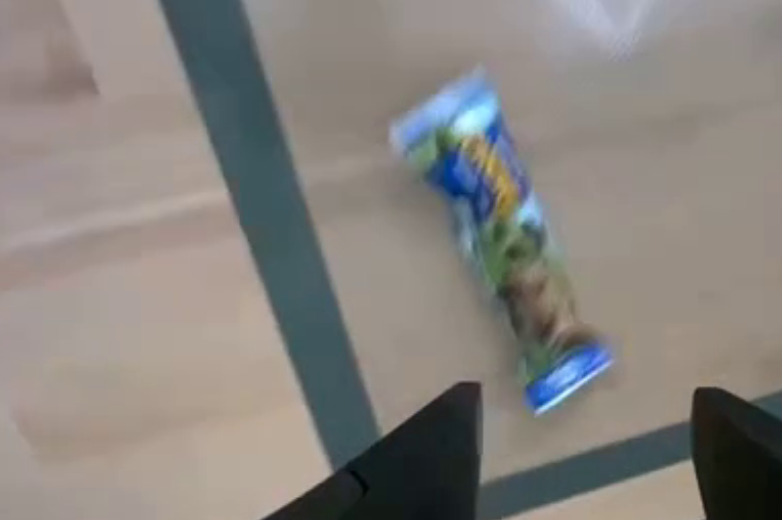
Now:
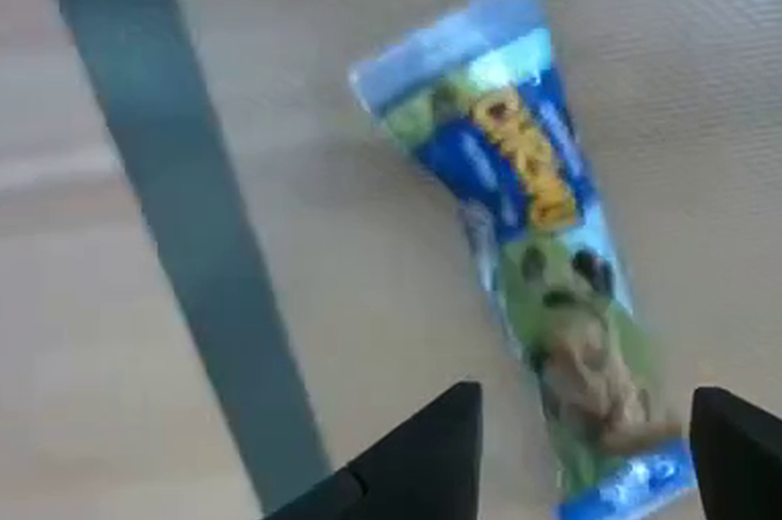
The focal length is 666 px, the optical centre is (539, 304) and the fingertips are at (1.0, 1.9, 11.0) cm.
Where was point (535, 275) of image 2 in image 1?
[500, 239]
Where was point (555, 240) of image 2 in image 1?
[511, 216]
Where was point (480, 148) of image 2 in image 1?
[466, 165]
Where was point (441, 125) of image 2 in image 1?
[442, 154]
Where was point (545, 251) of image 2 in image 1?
[506, 223]
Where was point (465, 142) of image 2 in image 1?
[458, 163]
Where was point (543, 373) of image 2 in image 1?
[509, 300]
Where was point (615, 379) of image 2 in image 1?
[552, 298]
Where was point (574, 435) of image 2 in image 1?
[530, 336]
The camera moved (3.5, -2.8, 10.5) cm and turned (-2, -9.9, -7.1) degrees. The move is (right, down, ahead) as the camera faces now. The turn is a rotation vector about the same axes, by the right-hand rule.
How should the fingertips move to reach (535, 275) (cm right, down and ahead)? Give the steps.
In image 1: (500, 239)
Lens distortion: small
Corrected for the turn = (500, 239) rotated by (2, 9.9, 7.1) degrees = (625, 218)
Shift in x = 625 - 535 = 90 px
Pixels from centre = 625 - 539 = 86 px
Depth = (focal length * move right - pixels from centre * move ahead) / shift = (666 * 3.5 - 86 * 10.5) / 90 = (2331 - 903) / 90 = 1428 / 90 = 15.9 cm
Right of the camera = (x - centre x) * depth / focal length = (535 - 539) * 15.9 / 666 = -0.1 cm
Down from the camera = (y - centre y) * depth / focal length = (275 - 304) * 15.9 / 666 = -0.7 cm
From the fingertips = (right, down, depth) - fingertips = (-0.1, -0.7, 15.9) - (1.0, 1.9, 11.0) = (-1.1, -2.6, 4.9) cm
Would closing now pinch that exact spot? no
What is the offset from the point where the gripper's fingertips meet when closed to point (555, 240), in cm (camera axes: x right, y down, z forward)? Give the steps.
In image 1: (511, 216)
Lens distortion: small
Corrected for the turn = (511, 216) rotated by (2, 9.9, 7.1) degrees = (639, 196)
Shift in x = 639 - 555 = 84 px
Pixels from centre = 639 - 539 = 100 px
Depth = (focal length * move right - pixels from centre * move ahead) / shift = (666 * 3.5 - 100 * 10.5) / 84 = (2331 - 1050) / 84 = 1281 / 84 = 15.2 cm
Right of the camera = (x - centre x) * depth / focal length = (555 - 539) * 15.2 / 666 = 0.4 cm
Down from the camera = (y - centre y) * depth / focal length = (240 - 304) * 15.2 / 666 = -1.5 cm
From the fingertips = (right, down, depth) - fingertips = (0.4, -1.5, 15.2) - (1.0, 1.9, 11.0) = (-0.6, -3.4, 4.2) cm
Would closing now pinch that exact spot? no
